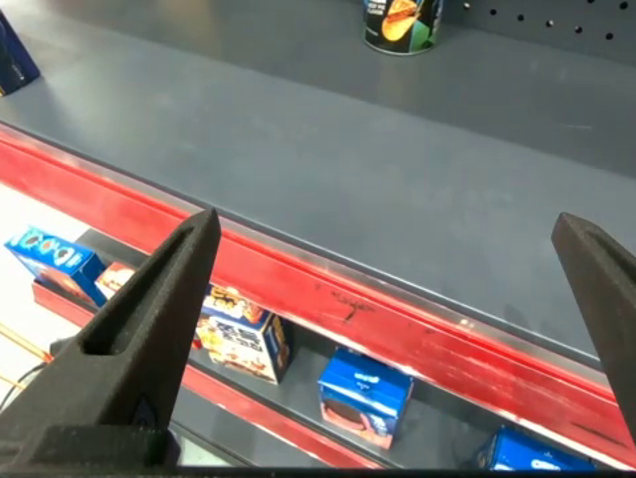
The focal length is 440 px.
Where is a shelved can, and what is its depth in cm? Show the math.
Position in the image: (401, 19)
Opposite edges: (365, 26), (438, 26)
Apparent size = 438 - 365 = 73 px
Real size: about 6.6 cm
Depth = focal length * real size / apparent size = 440 * 6.6 / 73 = 39.8 cm
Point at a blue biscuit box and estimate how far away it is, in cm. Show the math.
Position in the image: (365, 389)
Opposite edges: (322, 376), (402, 415)
Apparent size = sqrt((402 - 322)^2 + (415 - 376)^2) = 89 px
Real size: about 9.2 cm
Depth = focal length * real size / apparent size = 440 * 9.2 / 89 = 45.5 cm
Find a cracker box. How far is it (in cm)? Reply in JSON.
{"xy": [515, 452], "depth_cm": 39.9}
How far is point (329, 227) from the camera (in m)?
0.273
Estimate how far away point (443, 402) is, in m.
0.540
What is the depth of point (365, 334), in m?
0.276
